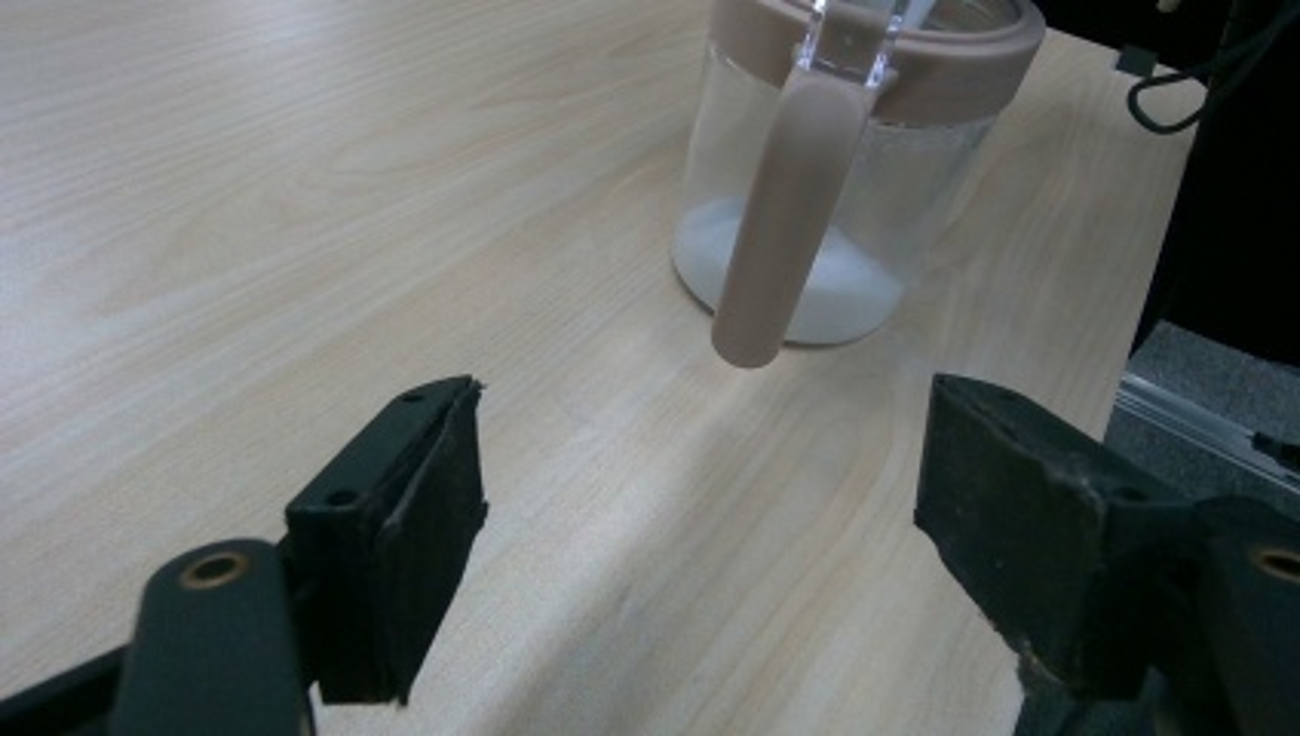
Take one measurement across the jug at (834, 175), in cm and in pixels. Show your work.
True span ~ 7.2 cm
Edge pixels: (691, 152), (952, 194)
Span in pixels = sqrt((952 - 691)**2 + (194 - 152)**2) = 264 px
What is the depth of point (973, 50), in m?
0.140
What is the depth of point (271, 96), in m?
0.268
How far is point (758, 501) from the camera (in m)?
0.170
